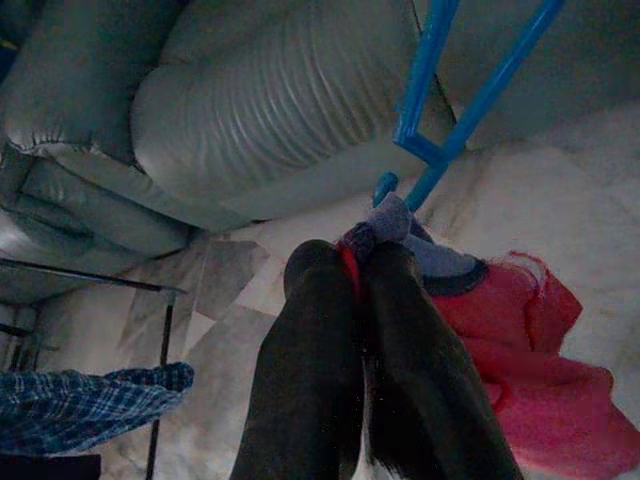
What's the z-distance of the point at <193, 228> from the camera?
About 1093 millimeters.

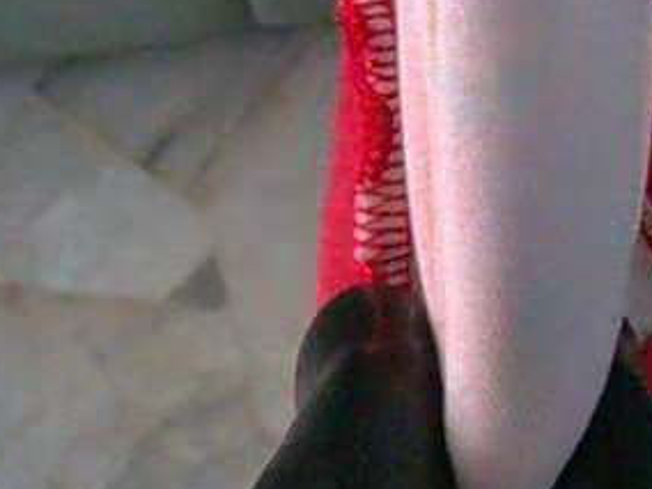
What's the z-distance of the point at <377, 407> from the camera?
About 62 millimeters.

